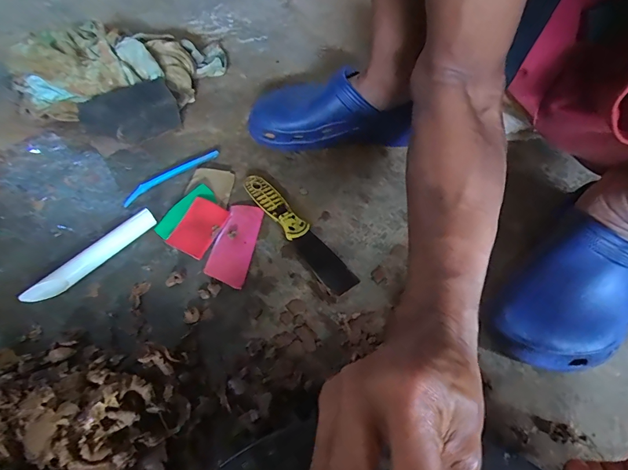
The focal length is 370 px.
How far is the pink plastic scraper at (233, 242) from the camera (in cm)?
43.1
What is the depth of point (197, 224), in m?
0.438
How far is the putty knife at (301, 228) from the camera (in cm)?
44.1
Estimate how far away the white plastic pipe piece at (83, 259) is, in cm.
40.7
